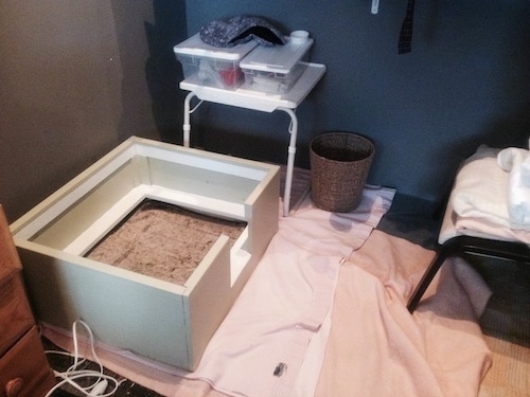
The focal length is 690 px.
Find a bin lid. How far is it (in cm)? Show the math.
Location: (211, 50)
Edges: (173, 48), (257, 44)
Span in pixels = sqrt((257 - 173)^2 + (48 - 44)^2) = 84 px
Real span ≈ 31.1 cm
Depth = focal length * real span / span in pixels = 690 * 31.1 / 84 = 255.5 cm
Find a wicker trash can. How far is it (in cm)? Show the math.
Location: (339, 169)
Edges: (332, 211), (347, 132)
Span in pixels = sqrt((347 - 332)^2 + (211 - 132)^2) = 80 px
Real span ≈ 32.0 cm
Depth = focal length * real span / span in pixels = 690 * 32.0 / 80 = 276.0 cm
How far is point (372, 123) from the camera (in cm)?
284.4
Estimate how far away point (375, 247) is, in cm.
265.4
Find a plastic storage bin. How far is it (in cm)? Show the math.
Location: (212, 62)
Edges: (175, 54), (241, 70)
Span in pixels = sqrt((241 - 175)^2 + (70 - 54)^2) = 68 px
Real span ≈ 25.2 cm
Depth = focal length * real span / span in pixels = 690 * 25.2 / 68 = 255.7 cm
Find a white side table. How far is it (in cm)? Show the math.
Location: (260, 106)
Edges: (186, 98), (296, 115)
Span in pixels = sqrt((296 - 186)^2 + (115 - 98)^2) = 111 px
Real span ≈ 41.1 cm
Depth = focal length * real span / span in pixels = 690 * 41.1 / 111 = 255.5 cm
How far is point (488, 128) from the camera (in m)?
2.677
